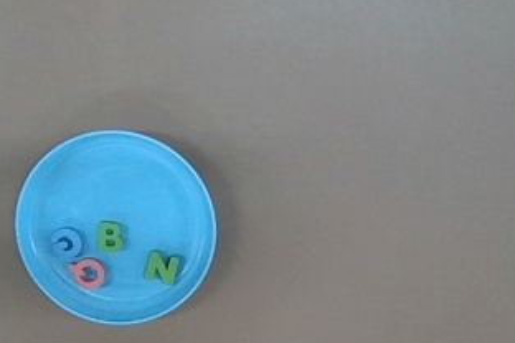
### Not the length, the width: how wide is the blue plate located at x=114, y=223 (inches)?
7.7 in

### depth of the blue plate located at x=114, y=223
(in inches)
25.4 in

